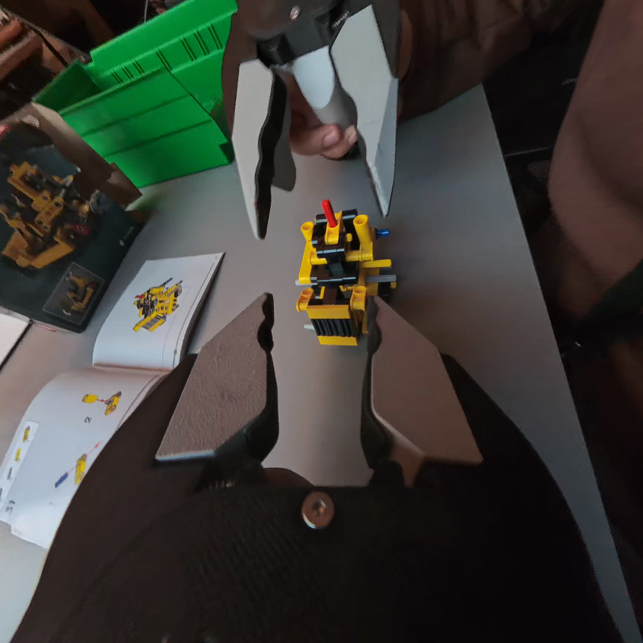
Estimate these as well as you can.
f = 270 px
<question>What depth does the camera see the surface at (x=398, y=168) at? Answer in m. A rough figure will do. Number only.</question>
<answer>0.24</answer>
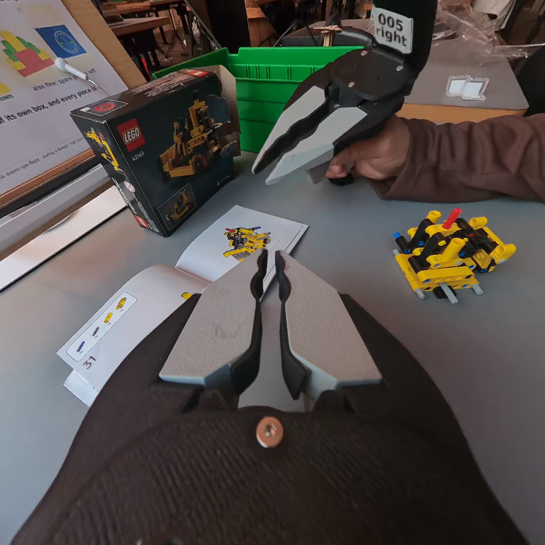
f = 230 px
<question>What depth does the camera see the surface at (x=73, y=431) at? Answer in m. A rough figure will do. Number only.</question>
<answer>0.15</answer>
